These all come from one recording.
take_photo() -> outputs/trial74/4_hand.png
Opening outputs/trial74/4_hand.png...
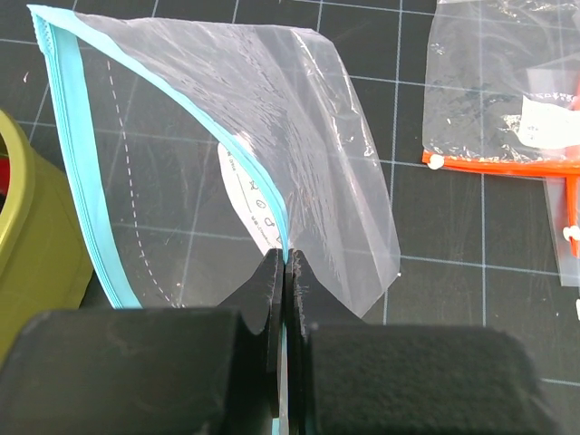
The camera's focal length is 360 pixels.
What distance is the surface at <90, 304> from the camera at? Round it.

~14 inches

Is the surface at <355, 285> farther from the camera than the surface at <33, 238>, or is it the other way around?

The surface at <355, 285>

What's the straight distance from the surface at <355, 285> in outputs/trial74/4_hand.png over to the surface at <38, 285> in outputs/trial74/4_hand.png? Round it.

~12 inches

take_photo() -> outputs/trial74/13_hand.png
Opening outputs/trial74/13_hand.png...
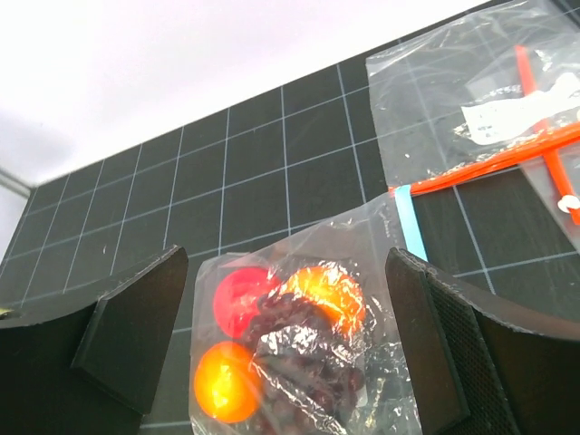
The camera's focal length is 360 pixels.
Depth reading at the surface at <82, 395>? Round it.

~3 inches

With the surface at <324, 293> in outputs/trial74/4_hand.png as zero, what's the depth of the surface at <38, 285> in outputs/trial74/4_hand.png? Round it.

~8 inches

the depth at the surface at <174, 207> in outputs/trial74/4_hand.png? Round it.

~16 inches

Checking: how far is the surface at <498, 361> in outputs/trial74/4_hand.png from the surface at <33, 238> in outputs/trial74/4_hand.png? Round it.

~14 inches

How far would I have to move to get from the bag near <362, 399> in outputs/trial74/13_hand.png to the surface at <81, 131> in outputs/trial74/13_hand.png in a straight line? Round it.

~29 inches

